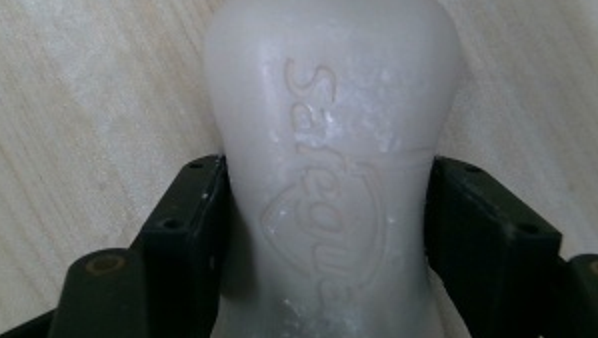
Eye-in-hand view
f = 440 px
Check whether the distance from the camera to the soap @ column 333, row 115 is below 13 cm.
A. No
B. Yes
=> B
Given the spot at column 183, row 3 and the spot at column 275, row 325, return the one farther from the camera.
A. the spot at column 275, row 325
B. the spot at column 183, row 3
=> B
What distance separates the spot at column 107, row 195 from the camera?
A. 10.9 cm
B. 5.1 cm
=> A
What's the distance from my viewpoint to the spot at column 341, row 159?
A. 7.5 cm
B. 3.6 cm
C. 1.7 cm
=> A
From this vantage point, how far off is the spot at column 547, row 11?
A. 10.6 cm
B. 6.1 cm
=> A
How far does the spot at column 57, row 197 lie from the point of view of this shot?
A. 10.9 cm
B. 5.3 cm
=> A
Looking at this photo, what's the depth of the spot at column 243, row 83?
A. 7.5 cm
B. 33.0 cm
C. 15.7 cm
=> A
